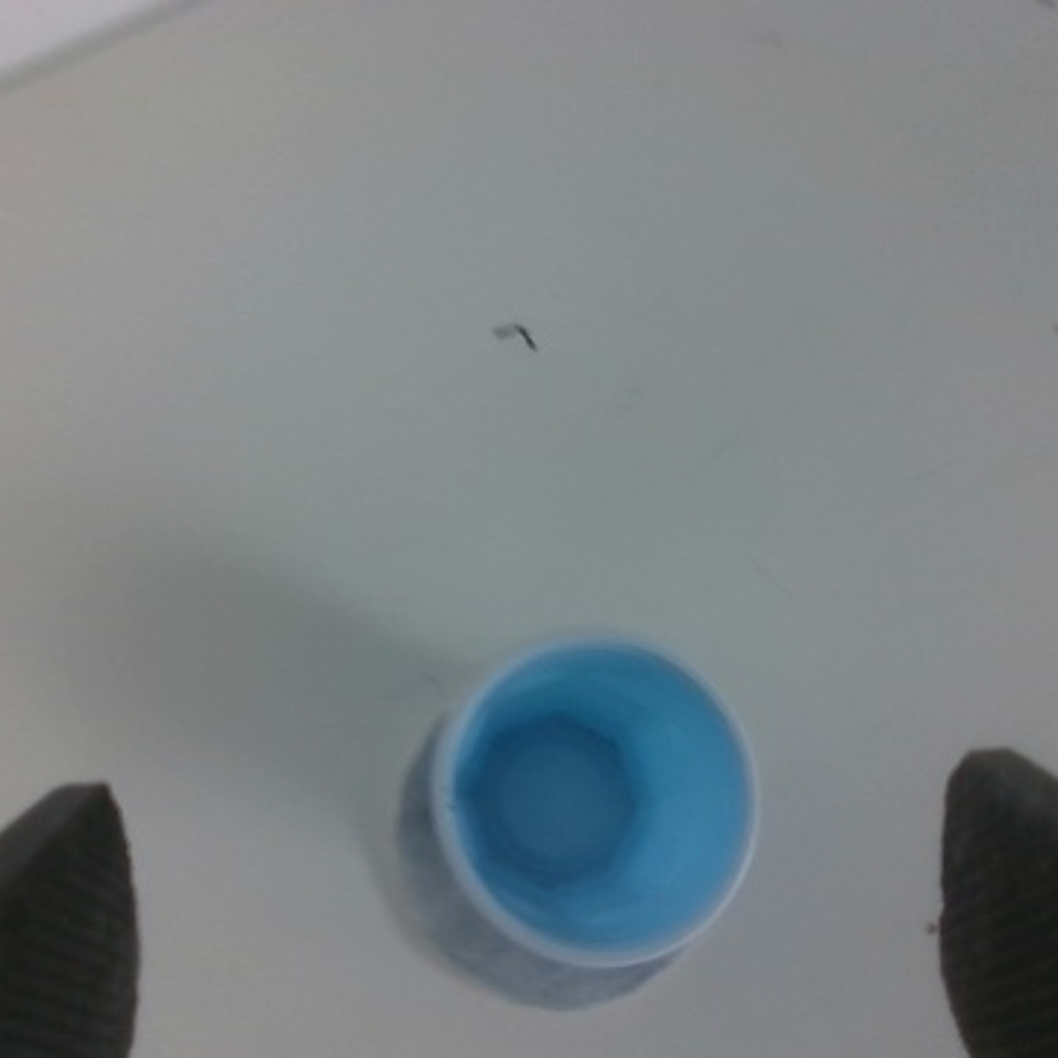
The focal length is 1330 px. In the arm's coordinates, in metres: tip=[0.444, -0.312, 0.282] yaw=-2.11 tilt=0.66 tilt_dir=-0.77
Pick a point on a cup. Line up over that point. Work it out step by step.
Cup: pixel (601, 800)
Going straight down, the gripper lands at: (377, 899)
Error right in the picture ≈ 0.062 m
Error up in the picture ≈ 0.025 m
Picture right, in the arm's axes = (cos(yaw), sin(yaw)) = (cos(-2.11), sin(-2.11)) = (-0.513, -0.858)
Picture up, in the arm's axes = (-sin(yaw), cos(yaw)) = (0.858, -0.513)
Move = error right * picture right + error up * picture up = 0.062 * (-0.513, -0.858) + 0.025 * (0.858, -0.513) = (-0.010, -0.066) m
Goal = tip + move = (0.444, -0.312) + (-0.010, -0.066) = (0.434, -0.378) m
Length of the move = sqrt((-0.010)^2 + (-0.066)^2) = 0.067 m
Lined up to begin with (within 0.02 m)? 0.067 >= 0.02, so no
